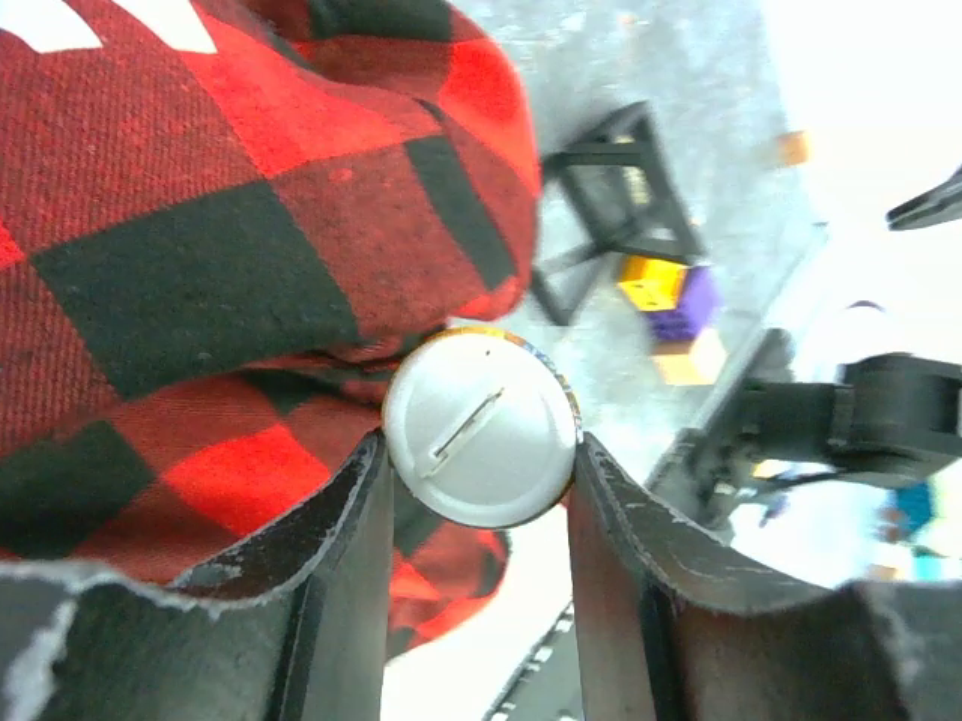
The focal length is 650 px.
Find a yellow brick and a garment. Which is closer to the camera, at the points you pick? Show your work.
Yellow brick: pixel (650, 281), depth ≈ 39.9 cm
Garment: pixel (190, 196), depth ≈ 10.0 cm
Comparison: 10.0 < 39.9
Answer: garment
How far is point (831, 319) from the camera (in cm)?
70.2
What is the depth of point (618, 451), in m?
0.41
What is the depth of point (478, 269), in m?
0.15
